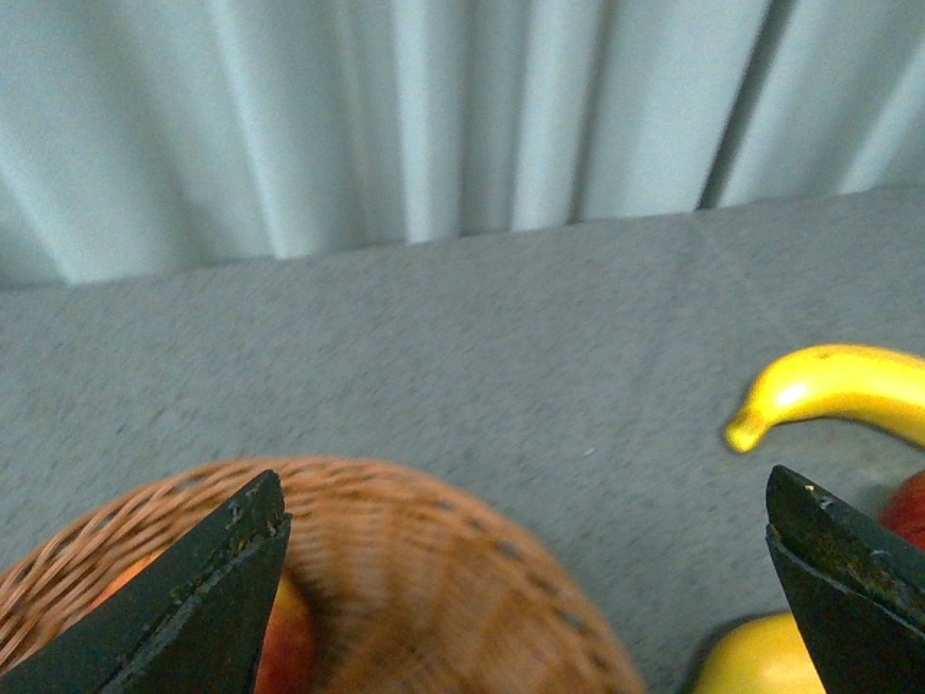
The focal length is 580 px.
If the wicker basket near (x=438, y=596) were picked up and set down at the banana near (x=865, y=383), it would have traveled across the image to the right.
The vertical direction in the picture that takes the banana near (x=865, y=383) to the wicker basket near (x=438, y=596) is down.
